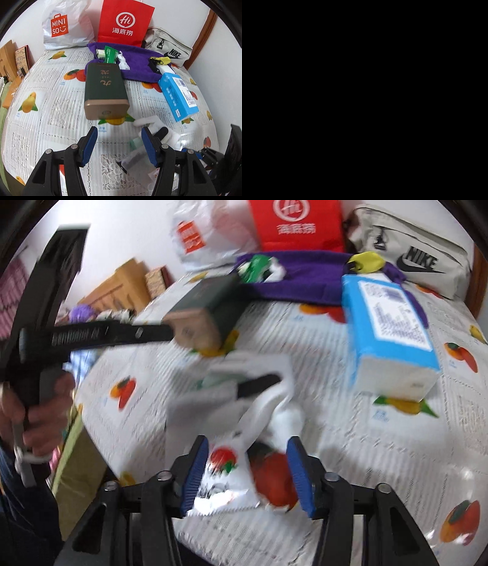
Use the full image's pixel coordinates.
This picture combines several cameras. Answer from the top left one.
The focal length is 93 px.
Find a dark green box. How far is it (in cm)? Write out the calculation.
Position in the image: (104, 88)
Opposite edges: (84, 91), (126, 91)
Span in the image = 126 - 84 = 42 px
Actual span ~ 7.6 cm
Distance from the camera = focal length * actual span / span in the image = 93 * 7.6 / 42 = 16.8 cm
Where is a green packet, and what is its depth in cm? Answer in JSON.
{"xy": [109, 55], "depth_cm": 28.0}
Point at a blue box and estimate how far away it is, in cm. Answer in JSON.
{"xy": [178, 95], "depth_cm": 22.5}
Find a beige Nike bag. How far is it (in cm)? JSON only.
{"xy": [169, 47], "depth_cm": 38.2}
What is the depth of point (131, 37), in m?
0.360
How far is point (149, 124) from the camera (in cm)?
21.1
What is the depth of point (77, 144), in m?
0.076
